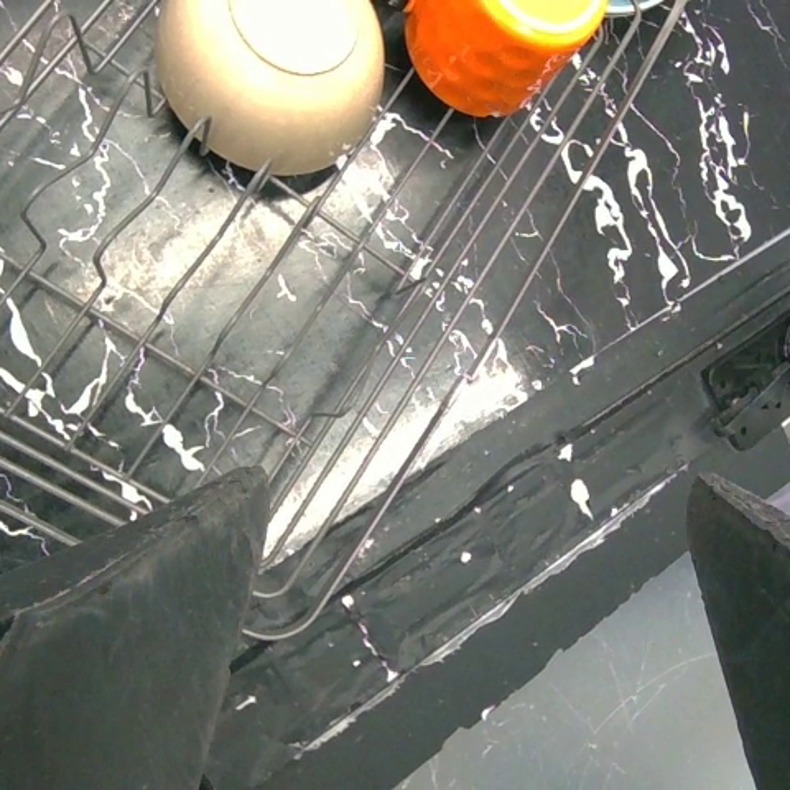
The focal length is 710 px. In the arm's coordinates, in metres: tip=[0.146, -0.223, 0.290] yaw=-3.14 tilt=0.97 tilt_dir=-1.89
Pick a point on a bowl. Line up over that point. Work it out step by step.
Bowl: at (270, 65)
Going straight down, the gripper lands at: (274, 443)
Gap right in the image ≈ -0.017 m
Gap up in the image ≈ 0.172 m
Image right, in the arm's axes = (cos(yaw), sin(yaw)) = (cos(-3.14), sin(-3.14)) = (-1.000, -0.002)
Image up, in the arm's axes = (-sin(yaw), cos(yaw)) = (0.002, -1.000)
Move = gap right * image right + gap up * image up = -0.017 * (-1.000, -0.002) + 0.172 * (0.002, -1.000) = (0.017, -0.172) m
New position = tip + move = (0.146, -0.223) + (0.017, -0.172) = (0.163, -0.395) m
Length of the move = sqrt(0.017^2 + (-0.172)^2) = 0.173 m
Lined up before the move (within 0.02 m)? 0.173 >= 0.02, so no
